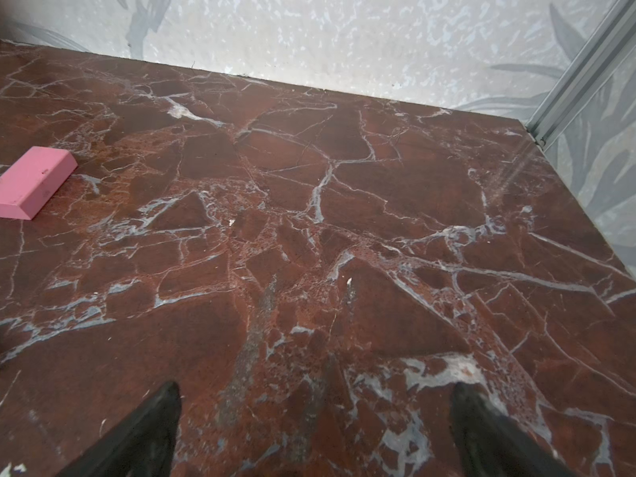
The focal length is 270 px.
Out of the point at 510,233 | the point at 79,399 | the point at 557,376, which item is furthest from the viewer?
the point at 510,233

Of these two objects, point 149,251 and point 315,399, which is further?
point 149,251

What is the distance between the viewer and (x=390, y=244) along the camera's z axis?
0.22 meters

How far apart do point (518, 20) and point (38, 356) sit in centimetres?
54.7

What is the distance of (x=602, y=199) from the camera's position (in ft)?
1.11

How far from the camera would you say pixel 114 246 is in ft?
0.62

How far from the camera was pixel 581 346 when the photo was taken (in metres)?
0.19

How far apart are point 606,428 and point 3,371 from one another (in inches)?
13.32

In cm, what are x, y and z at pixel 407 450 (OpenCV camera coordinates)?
(4.7, 10.5, 14.2)

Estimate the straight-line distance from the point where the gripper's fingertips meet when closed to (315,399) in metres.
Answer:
0.07

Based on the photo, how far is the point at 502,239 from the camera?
0.801ft

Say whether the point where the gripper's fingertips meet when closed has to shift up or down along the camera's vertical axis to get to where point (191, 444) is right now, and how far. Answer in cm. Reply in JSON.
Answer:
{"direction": "down", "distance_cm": 4.3}

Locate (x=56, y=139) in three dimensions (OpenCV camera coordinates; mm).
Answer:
(-244, -87, 246)

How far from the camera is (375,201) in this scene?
25.2 cm

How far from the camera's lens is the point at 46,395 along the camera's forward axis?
132 mm

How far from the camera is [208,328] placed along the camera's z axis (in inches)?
6.46

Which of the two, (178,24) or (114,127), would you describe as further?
(178,24)

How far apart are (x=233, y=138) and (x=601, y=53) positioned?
45.8 cm

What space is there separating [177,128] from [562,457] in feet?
1.25

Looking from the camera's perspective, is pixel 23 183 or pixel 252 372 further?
pixel 23 183

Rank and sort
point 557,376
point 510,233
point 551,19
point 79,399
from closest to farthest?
point 79,399 < point 557,376 < point 510,233 < point 551,19

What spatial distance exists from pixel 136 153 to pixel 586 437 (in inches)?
15.11

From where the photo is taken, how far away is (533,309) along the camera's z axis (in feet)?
0.67

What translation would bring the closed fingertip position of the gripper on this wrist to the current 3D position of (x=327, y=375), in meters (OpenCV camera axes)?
(0.009, 0.024, 0.064)

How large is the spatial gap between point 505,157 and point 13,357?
0.45m

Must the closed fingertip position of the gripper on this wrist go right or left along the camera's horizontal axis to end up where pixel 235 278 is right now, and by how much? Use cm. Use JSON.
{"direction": "left", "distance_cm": 5.5}

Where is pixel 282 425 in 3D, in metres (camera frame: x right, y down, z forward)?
(-0.019, 0.092, 0.140)
